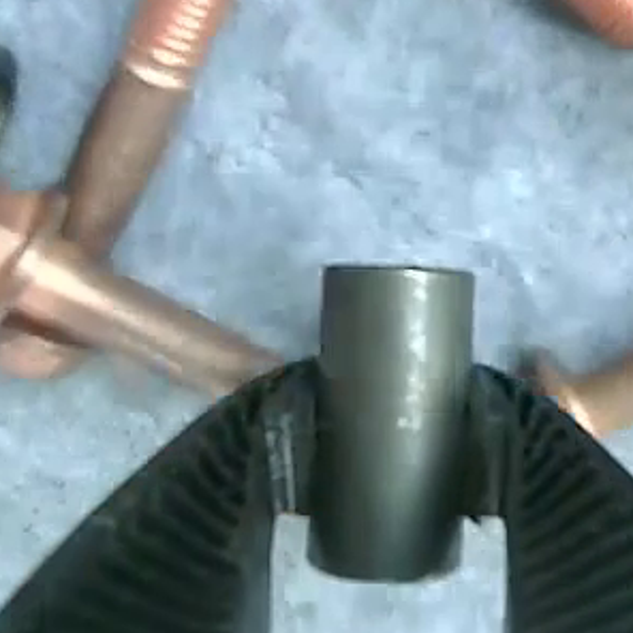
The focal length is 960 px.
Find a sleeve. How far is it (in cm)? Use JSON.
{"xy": [394, 326], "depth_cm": 10.9}
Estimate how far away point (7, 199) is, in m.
0.115
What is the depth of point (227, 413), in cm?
11.0
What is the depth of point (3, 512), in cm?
15.5
